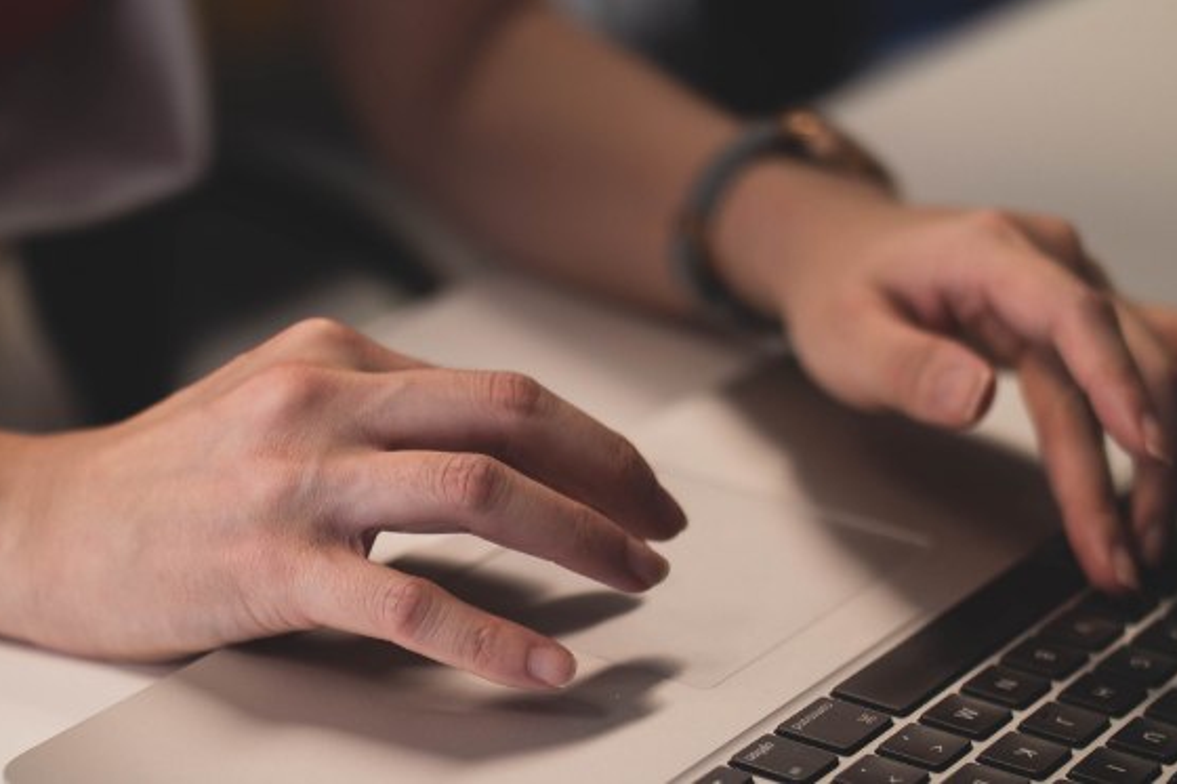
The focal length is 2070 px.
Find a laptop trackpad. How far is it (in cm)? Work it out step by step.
Location: (707, 583)
Endpoints: (459, 595), (925, 549)
Size in the image = √((925 - 459)² + (595 - 549)²) = 468 px
True size ≈ 11.0 cm
Distance from the camera = focal length × true size / size in the image = 2070 × 11.0 / 468 = 48.7 cm
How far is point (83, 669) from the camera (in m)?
0.474
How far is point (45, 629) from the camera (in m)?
0.474
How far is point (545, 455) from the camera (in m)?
0.469
